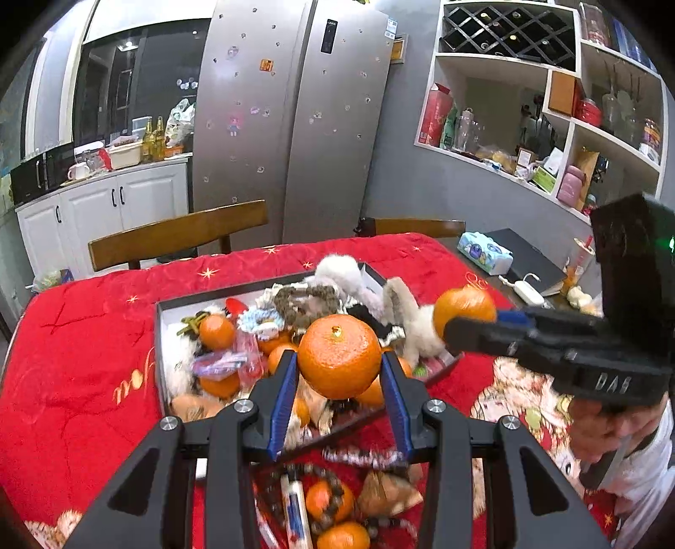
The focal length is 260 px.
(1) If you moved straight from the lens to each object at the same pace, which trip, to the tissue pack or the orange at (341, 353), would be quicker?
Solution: The orange
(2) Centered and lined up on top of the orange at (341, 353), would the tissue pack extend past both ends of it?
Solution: Yes
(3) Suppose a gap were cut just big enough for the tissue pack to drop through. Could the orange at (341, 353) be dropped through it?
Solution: Yes
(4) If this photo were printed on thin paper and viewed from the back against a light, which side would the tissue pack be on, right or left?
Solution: Left
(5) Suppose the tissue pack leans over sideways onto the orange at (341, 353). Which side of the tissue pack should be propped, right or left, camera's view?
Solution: Left
